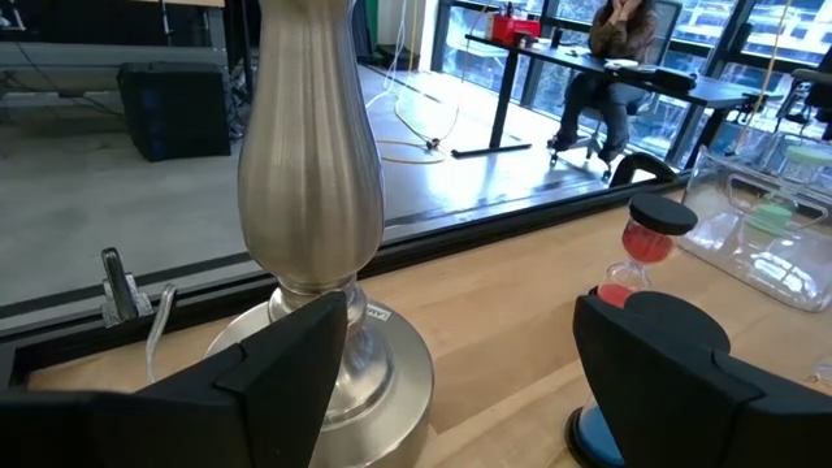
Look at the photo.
**Question:** Determine the axial distance between the fingertips and the red-sand hourglass at pixel 663,220. Give it in m.
**Answer:** 0.179 metres.

**Question:** Is it a move to the right to line the TCP up with the red-sand hourglass at pixel 663,220?
**Answer:** Yes.

